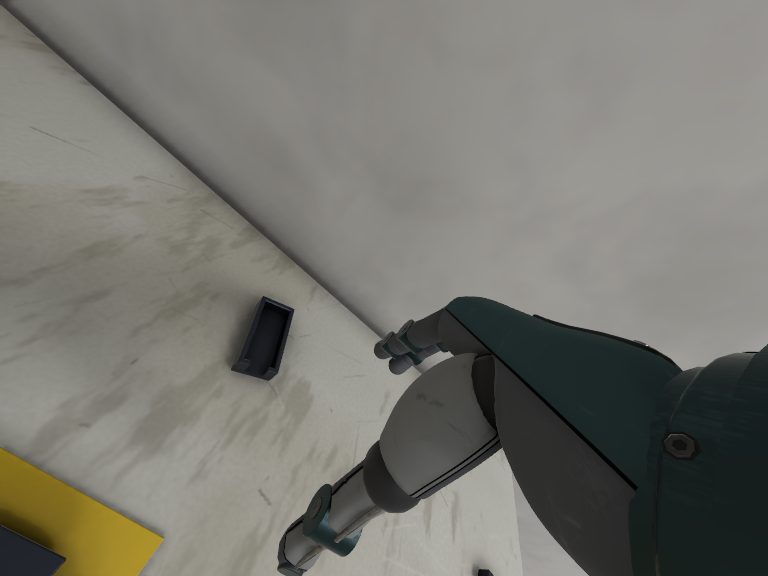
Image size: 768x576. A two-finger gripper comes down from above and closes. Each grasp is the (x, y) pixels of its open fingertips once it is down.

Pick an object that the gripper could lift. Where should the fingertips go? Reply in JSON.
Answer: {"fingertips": [[233, 329], [290, 349]]}

